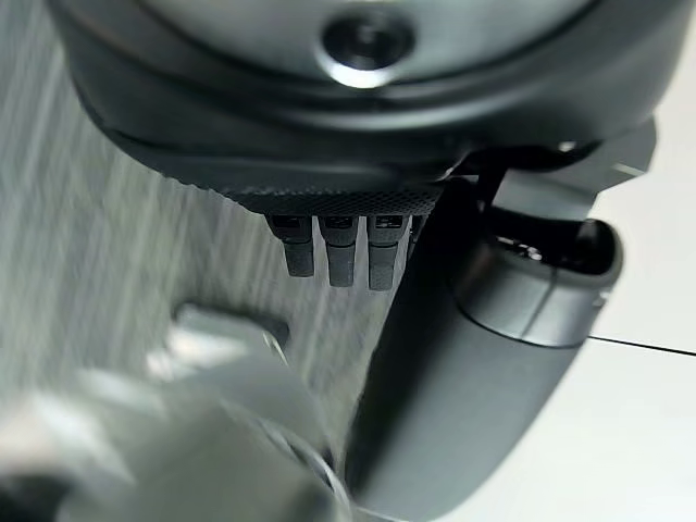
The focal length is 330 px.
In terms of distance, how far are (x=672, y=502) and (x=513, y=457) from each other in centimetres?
17.5

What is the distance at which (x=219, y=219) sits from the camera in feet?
1.832

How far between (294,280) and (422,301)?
21.79 inches

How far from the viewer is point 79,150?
0.497 m

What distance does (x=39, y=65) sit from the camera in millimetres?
475

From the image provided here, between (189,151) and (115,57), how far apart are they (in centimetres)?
1.6

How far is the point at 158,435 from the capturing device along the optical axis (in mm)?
165

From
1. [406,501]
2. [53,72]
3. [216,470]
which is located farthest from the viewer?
[53,72]

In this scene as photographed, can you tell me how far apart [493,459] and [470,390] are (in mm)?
20

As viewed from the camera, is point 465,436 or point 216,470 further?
point 216,470

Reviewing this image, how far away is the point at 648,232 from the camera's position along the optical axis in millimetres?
334

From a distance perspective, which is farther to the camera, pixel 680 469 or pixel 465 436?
pixel 680 469

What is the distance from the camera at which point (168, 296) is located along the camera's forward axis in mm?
540

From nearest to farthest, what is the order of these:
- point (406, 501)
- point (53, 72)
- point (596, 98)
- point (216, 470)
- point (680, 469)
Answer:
point (596, 98) → point (406, 501) → point (216, 470) → point (680, 469) → point (53, 72)

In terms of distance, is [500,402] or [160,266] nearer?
[500,402]

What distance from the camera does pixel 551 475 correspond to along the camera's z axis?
36.7cm

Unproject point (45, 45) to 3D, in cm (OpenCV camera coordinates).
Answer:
(-47.6, -34.1, 47.5)

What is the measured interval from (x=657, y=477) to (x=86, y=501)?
401 mm

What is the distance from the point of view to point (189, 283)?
549 millimetres

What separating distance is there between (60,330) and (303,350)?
37.2 cm

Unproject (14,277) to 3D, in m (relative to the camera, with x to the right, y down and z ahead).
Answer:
(-0.515, 0.006, 0.478)

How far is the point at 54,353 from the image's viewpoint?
1.631 feet

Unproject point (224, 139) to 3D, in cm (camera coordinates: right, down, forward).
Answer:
(-2.3, -2.3, 5.5)
